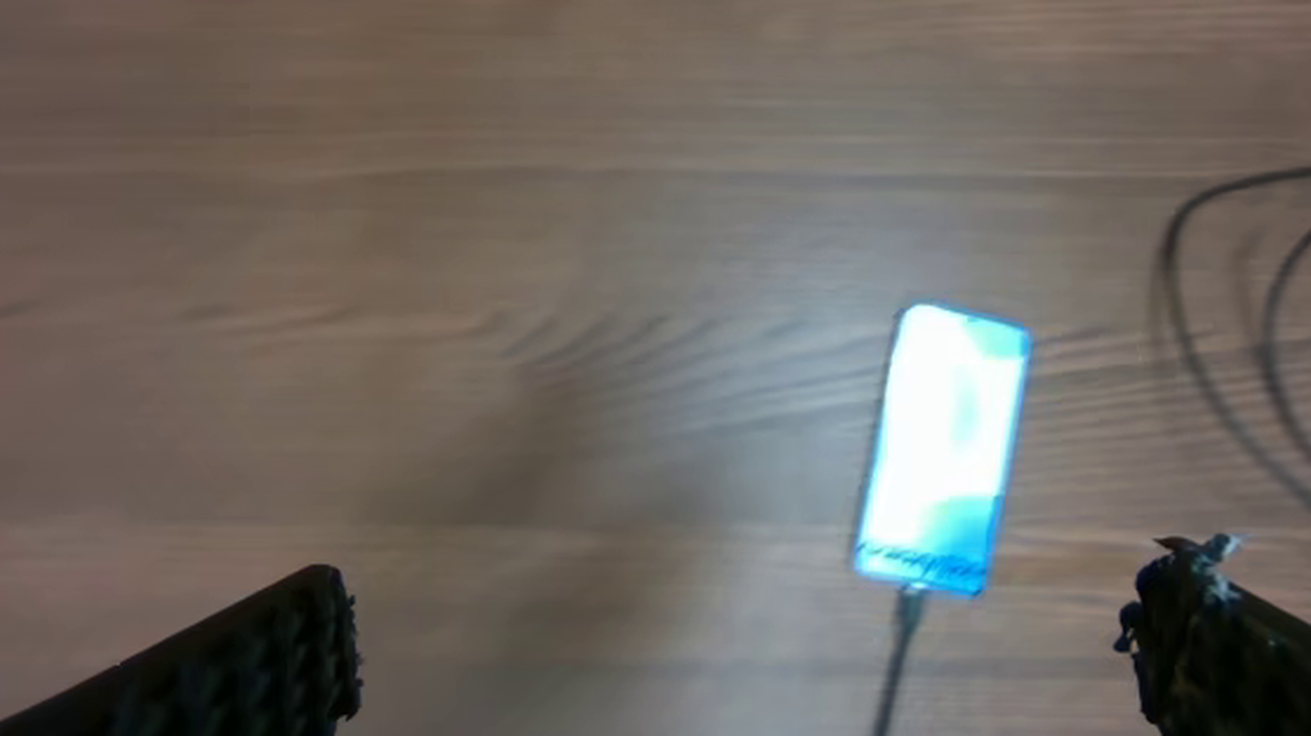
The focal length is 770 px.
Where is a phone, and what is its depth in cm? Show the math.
Pixel: (961, 351)
Opposite edges: (916, 587), (969, 314)
Apparent size = sqrt((969 - 916)^2 + (587 - 314)^2) = 278 px
Actual size ≈ 15.8 cm
Depth = focal length * actual size / apparent size = 770 * 15.8 / 278 = 43.8 cm
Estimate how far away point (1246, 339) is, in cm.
46.3
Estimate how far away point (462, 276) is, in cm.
44.4
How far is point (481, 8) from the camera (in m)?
0.469
